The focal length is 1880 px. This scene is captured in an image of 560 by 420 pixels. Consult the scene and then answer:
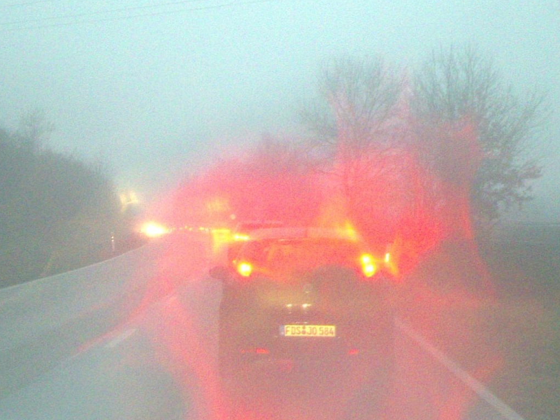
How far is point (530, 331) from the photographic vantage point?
24.9 m

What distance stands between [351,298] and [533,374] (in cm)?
262

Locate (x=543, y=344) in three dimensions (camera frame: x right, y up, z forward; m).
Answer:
(3.17, -1.60, 22.50)

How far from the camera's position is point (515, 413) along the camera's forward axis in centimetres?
1484

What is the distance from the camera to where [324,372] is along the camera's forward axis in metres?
16.6

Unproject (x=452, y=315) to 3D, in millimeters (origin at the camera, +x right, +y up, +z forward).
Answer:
(1520, -923, 16497)

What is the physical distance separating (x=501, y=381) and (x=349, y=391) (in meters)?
1.93

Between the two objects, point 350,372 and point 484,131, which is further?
point 484,131

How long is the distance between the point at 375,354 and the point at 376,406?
47cm

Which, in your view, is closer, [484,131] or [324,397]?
[324,397]

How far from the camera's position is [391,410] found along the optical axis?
16.7 m

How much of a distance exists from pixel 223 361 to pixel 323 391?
3.04ft

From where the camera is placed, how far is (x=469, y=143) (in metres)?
66.4

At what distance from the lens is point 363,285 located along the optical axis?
16672mm

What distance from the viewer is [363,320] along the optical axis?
54.5 ft

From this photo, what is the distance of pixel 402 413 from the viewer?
650 inches

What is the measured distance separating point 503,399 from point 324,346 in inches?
64.7

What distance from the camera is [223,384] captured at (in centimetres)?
1661

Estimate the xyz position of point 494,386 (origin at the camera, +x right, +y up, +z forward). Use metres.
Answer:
(1.96, -1.61, 17.12)

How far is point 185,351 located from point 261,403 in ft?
2.73
